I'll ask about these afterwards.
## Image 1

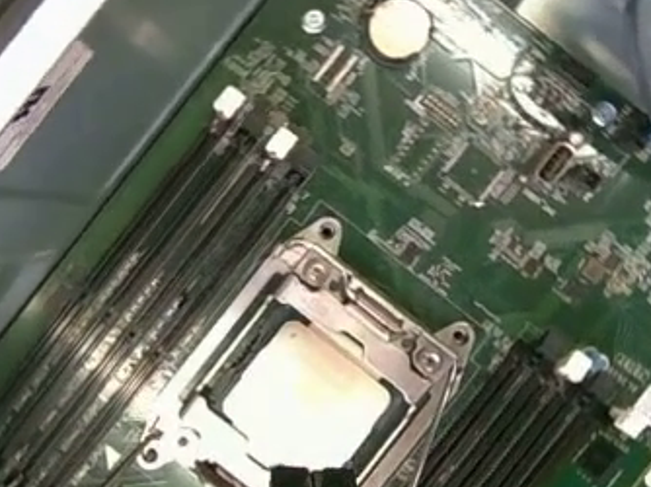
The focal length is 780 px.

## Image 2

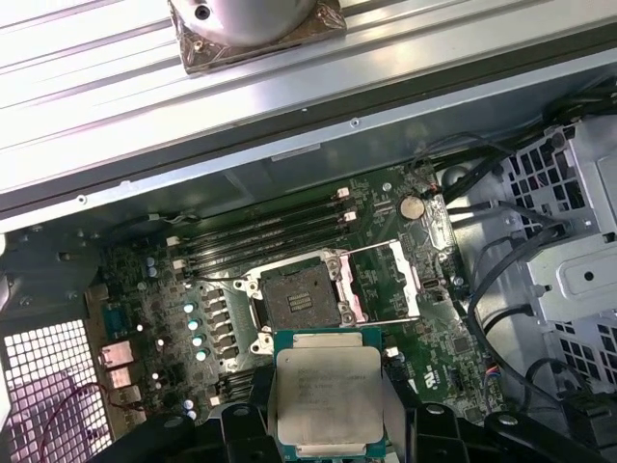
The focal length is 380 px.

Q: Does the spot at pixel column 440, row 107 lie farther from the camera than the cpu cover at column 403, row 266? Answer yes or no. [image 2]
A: No
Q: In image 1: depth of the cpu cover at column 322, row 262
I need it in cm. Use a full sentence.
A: The distance from the camera to the cpu cover at column 322, row 262 is 25.1 centimetres.
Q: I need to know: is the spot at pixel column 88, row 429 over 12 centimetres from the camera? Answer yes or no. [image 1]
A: Yes
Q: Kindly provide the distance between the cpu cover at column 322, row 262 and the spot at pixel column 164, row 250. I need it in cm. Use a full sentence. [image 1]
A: As the crow flies, the cpu cover at column 322, row 262 to the spot at pixel column 164, row 250 is 5.1 centimetres.
